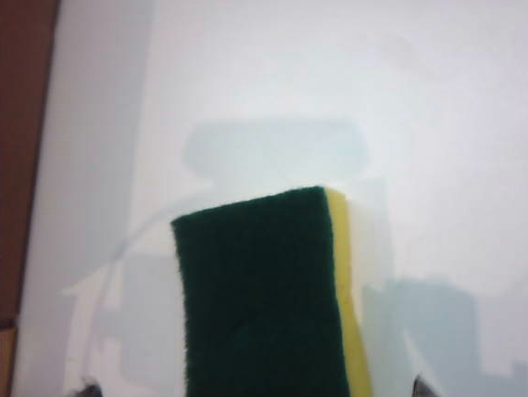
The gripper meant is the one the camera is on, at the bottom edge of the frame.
1. Along the approach axis, how far is the sponge seen at (277, 375) ahead of the jaws? Answer in a sentence.
Depth-wise, along the approach, the sponge seen at (277, 375) lies in front of the fingers by 4.2cm.
